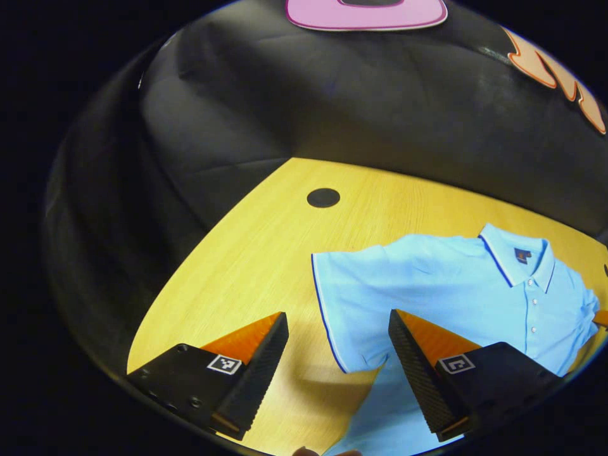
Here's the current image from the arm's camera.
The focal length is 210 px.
What's the distance to the shirt at <442, 284> from the camera position?
A) 50 millimetres B) 76 millimetres C) 116 millimetres D) 176 millimetres
Answer:
D
The sleeve at <348, 304> and the wooden table at <240, 266>: which of them is farther from the lens?
A) the wooden table B) the sleeve
Answer:
A
Measure how far the shirt at <442, 284> and the sleeve at <348, 304> are from each other.
A) 171 millimetres B) 110 millimetres
Answer:
B
Now find how far the spot at pixel <325, 204> is from the wooden table at <240, 266>.
A) 96 millimetres B) 61 millimetres C) 152 millimetres
Answer:
C
Which is farther from the spot the photo was taken from, the spot at pixel <325, 204> or the spot at pixel <272, 164>?
A) the spot at pixel <272, 164> B) the spot at pixel <325, 204>
Answer:
A
Looking at this photo, what's the depth of the spot at pixel <261, 118>?
A) 567 millimetres B) 949 millimetres C) 339 millimetres D) 1587 millimetres
Answer:
C
